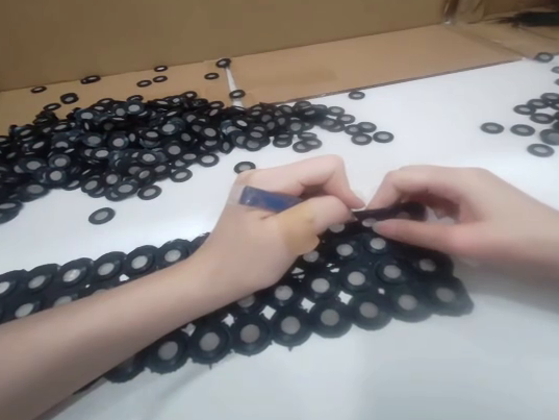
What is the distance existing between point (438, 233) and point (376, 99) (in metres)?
0.235

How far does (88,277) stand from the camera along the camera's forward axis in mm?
245

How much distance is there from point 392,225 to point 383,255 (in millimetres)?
27

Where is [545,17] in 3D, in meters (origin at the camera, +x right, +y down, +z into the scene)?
(0.383, -0.363, 0.390)

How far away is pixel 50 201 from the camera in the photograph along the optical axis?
0.299 meters

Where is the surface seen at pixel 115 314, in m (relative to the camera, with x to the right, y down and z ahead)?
(-0.073, 0.060, 0.171)

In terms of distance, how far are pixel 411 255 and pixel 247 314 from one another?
110 millimetres

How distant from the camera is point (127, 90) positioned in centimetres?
40.6

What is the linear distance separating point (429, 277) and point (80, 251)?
0.243 meters

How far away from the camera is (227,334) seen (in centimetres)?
20.6

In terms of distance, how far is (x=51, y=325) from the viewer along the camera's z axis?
17.2 cm

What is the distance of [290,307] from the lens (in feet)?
0.688

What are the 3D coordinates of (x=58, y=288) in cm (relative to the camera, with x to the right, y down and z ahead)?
(-14.3, 6.5, 24.4)

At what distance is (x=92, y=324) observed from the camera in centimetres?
16.9

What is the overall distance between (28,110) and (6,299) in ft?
1.004

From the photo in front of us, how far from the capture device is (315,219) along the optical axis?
0.165 meters

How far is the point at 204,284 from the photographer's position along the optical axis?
0.574 ft
